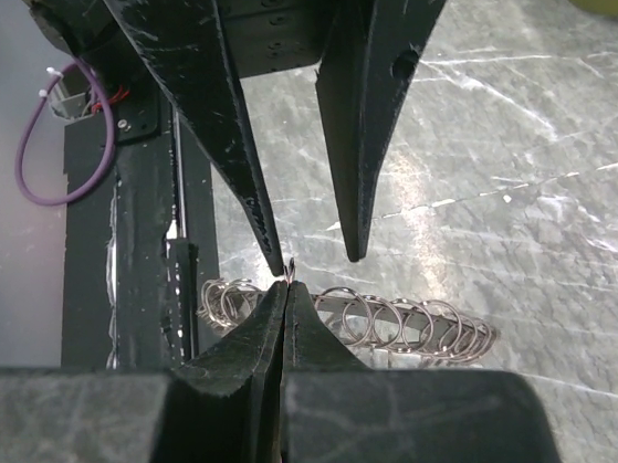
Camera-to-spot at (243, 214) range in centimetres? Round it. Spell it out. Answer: forty-one centimetres
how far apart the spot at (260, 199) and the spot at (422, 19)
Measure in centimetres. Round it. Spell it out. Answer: seven centimetres
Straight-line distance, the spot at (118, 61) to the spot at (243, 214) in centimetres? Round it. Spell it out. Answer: twenty-two centimetres
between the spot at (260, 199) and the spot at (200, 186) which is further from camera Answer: the spot at (200, 186)
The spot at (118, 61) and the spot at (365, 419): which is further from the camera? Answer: the spot at (118, 61)
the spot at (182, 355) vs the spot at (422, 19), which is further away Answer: the spot at (182, 355)
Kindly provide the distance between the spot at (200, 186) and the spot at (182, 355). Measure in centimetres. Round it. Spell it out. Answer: sixteen centimetres
